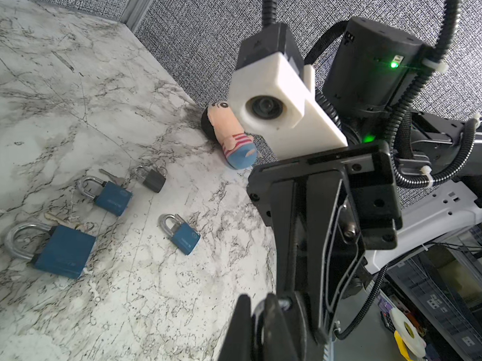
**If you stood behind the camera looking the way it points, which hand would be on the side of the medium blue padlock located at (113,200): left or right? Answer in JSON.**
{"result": "left"}

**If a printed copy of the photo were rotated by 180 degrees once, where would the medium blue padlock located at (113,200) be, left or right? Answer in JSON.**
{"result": "right"}

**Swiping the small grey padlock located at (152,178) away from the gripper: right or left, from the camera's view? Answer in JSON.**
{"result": "left"}

